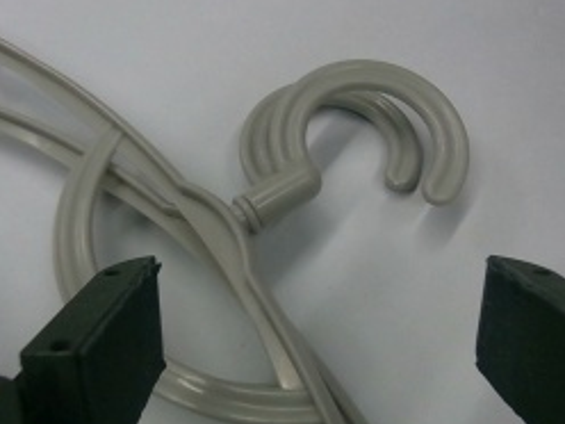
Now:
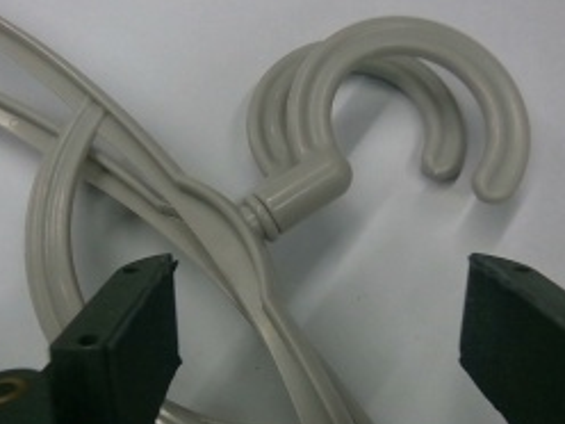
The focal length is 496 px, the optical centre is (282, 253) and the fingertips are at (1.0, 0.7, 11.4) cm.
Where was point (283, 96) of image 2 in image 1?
[267, 123]
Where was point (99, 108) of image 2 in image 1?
[118, 131]
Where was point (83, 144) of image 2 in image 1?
[103, 159]
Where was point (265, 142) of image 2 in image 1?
[253, 159]
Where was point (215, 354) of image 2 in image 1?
[209, 334]
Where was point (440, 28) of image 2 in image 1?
[393, 68]
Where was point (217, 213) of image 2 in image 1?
[212, 210]
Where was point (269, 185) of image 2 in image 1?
[255, 189]
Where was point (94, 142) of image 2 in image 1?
[113, 158]
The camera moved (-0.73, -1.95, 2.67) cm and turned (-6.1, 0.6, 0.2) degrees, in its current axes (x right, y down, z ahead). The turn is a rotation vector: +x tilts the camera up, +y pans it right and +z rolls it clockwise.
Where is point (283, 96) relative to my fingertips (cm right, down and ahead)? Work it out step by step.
Match in image 1: (267, 123)
Lens distortion: small
Without the rotation = (267, 123) rotated by (6.1, -0.6, -0.2) degrees = (261, 65)
Shift in y = 65 - 96 = -31 px
Pixels from centre = 65 - 253 = -188 px
Depth = (focal length * move down - pixels from centre * move ahead) / shift = (496 * (-1.95) - (-188) * 2.67) / (-31) = (-967.2 - (-501.96)) / (-31) = -465.24 / (-31) = 15.0 cm
Right of the camera = (x - centre x) * depth / focal length = (283 - 282) * 15.0 / 496 = 0.0 cm
Down from the camera = (y - centre y) * depth / focal length = (96 - 253) * 15.0 / 496 = -4.7 cm
From the fingertips = (right, down, depth) - fingertips = (0.0, -4.7, 15.0) - (1.0, 0.7, 11.4) = (-1.0, -5.4, 3.6) cm
Is that point where the fingertips would close? no
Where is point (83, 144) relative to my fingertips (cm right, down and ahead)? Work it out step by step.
Match in image 1: (103, 159)
Lens distortion: small
Without the rotation = (103, 159) rotated by (6.1, -0.6, -0.2) degrees = (92, 103)
Shift in y = 103 - 144 = -41 px
Pixels from centre = 103 - 253 = -150 px
Depth = (focal length * move down - pixels from centre * move ahead) / shift = (496 * (-1.95) - (-150) * 2.67) / (-41) = (-967.2 - (-400.5)) / (-41) = -566.7 / (-41) = 13.8 cm
Right of the camera = (x - centre x) * depth / focal length = (83 - 282) * 13.8 / 496 = -5.5 cm
Down from the camera = (y - centre y) * depth / focal length = (144 - 253) * 13.8 / 496 = -3.0 cm
From the fingertips = (right, down, depth) - fingertips = (-5.5, -3.0, 13.8) - (1.0, 0.7, 11.4) = (-6.5, -3.7, 2.4) cm
Is that point where the fingertips would close? no
